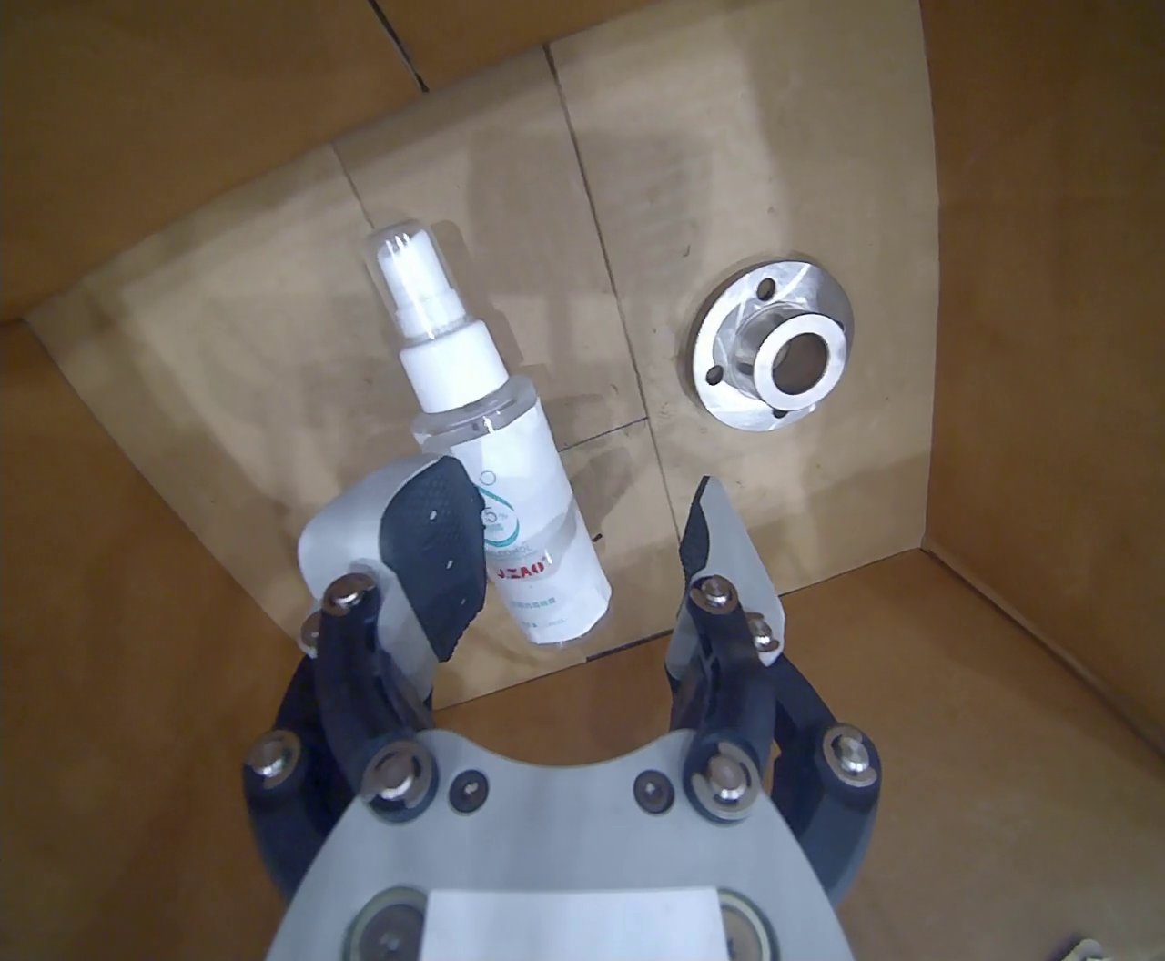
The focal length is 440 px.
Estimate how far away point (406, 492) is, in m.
0.103
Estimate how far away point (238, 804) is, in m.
0.134
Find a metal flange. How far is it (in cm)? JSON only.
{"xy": [770, 345], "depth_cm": 13.5}
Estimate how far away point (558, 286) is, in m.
0.151
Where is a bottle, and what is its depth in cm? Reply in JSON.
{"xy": [483, 415], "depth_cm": 11.4}
